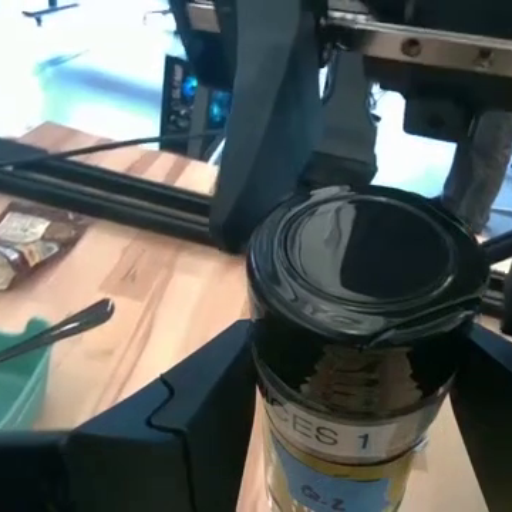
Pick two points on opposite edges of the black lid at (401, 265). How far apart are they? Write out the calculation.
Physical size ≈ 4.3 cm
Opposite edges: (249, 265), (488, 265)
Size in the image = 488 − 249 = 239 px
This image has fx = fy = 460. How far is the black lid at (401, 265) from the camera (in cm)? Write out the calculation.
Distance = focal length × physical size ÷ size in the image = 460 × 4.3 ÷ 239 = 8.3 cm
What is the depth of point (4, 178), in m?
0.495
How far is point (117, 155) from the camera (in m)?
0.609
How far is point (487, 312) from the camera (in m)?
0.527
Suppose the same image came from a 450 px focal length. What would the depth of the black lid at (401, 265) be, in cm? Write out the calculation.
Distance = focal length × physical size ÷ size in the image = 450 × 4.3 ÷ 239 = 8.1 cm
